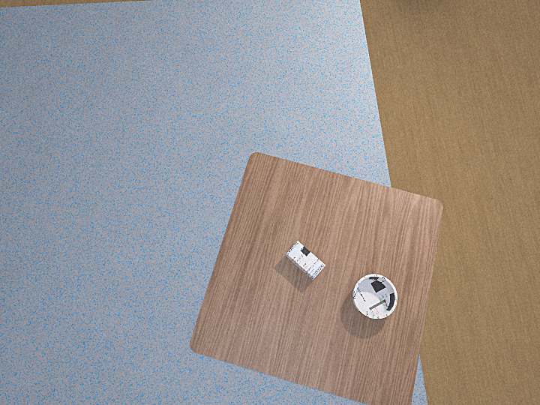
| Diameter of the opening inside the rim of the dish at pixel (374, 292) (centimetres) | 5.9 |
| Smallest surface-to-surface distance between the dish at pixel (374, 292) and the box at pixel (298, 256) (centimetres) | 5.3 |
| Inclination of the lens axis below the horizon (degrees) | 73 |
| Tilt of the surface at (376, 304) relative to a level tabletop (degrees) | 0 |
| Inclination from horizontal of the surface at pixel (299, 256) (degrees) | 0 |
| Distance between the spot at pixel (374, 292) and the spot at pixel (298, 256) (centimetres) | 13.0 |
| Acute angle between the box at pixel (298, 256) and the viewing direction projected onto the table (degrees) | 51 |
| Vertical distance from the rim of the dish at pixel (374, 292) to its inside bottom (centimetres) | 1.9 |
